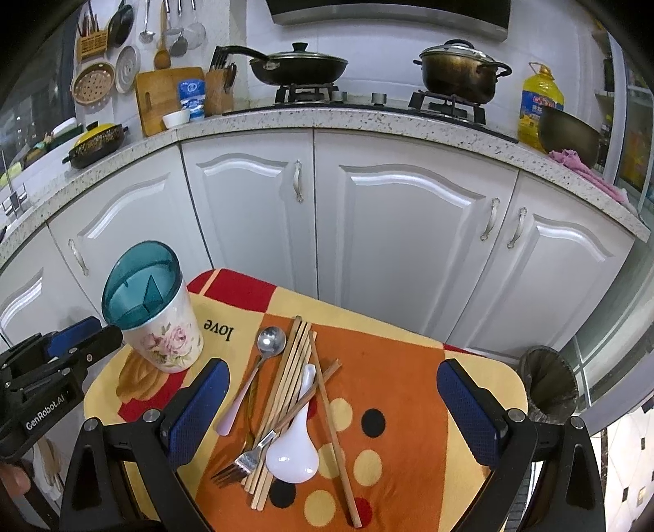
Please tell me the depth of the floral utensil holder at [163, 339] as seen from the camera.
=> Its depth is about 23.9 cm.
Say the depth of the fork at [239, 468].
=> Roughly 20.0 cm from the viewpoint.
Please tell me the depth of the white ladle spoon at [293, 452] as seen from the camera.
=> The white ladle spoon at [293, 452] sits about 22.0 cm away.
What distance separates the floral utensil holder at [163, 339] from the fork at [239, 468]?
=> Around 16.4 cm, point to point.
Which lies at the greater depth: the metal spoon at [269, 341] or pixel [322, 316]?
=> My answer is pixel [322, 316].
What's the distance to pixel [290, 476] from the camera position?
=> I'd estimate 20.2 cm.
